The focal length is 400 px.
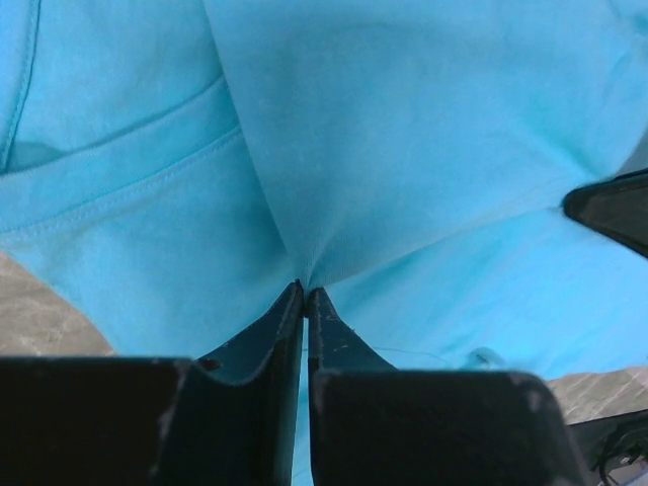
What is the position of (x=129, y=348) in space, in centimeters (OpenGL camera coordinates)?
(-8.7, -4.6, -17.6)

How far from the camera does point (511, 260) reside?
0.22 metres

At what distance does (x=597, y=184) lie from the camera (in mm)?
180

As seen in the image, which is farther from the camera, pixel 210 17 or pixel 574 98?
pixel 574 98

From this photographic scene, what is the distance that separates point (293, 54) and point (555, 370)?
29.3cm

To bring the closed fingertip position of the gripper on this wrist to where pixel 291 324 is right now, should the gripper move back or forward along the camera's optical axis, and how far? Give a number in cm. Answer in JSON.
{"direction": "back", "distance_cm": 4.6}

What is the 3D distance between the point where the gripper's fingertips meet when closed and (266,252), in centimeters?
3.3

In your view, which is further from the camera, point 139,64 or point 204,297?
point 204,297

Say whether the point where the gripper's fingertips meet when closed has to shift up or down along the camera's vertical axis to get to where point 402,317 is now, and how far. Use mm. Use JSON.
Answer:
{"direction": "down", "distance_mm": 22}

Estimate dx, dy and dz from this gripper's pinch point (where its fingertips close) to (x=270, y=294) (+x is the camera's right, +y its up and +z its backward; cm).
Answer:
(-1.8, -0.5, -3.5)

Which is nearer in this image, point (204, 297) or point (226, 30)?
point (226, 30)

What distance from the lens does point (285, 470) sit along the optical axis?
0.268 ft

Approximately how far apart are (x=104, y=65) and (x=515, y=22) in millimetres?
143

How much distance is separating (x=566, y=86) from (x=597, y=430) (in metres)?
0.38

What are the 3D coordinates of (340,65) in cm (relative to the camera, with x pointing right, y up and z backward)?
(0.6, 6.1, -13.3)

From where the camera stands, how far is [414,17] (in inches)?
5.22

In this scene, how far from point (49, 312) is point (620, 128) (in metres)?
0.26

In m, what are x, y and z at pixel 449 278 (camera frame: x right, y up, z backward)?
(0.068, -0.018, -0.212)

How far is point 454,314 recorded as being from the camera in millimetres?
229

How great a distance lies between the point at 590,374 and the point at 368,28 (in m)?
0.34

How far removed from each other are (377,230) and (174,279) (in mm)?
87

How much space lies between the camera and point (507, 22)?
0.470 feet

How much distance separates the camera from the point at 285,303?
0.12m

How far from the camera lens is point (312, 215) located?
154 millimetres

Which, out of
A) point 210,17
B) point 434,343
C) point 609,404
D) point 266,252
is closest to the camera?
point 210,17

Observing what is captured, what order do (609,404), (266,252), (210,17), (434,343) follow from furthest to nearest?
(609,404) > (434,343) > (266,252) > (210,17)

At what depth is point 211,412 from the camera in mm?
41
